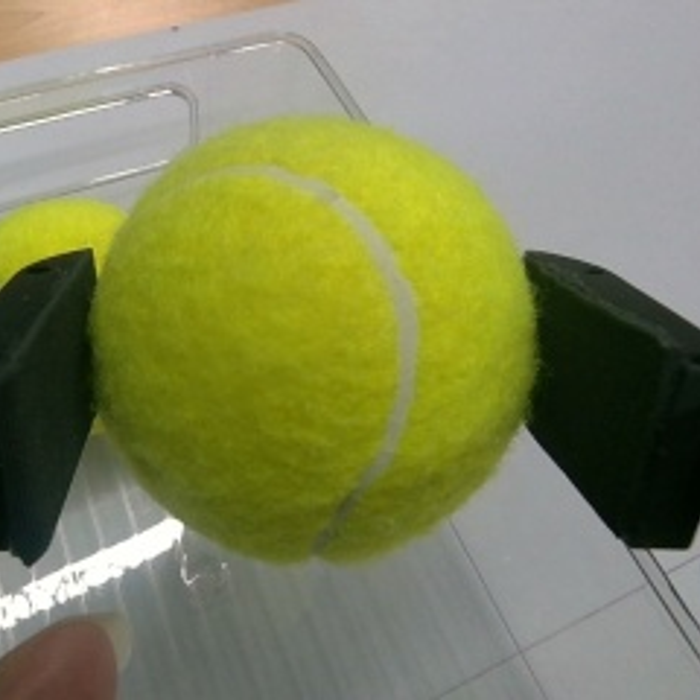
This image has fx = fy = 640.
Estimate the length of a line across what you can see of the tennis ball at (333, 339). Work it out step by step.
True size ≈ 6.7 cm
Edges: (94, 339), (535, 339)
Apparent size = 535 - 94 = 441 px
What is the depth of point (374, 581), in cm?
18.7
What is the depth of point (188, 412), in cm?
8.8
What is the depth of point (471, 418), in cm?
8.7
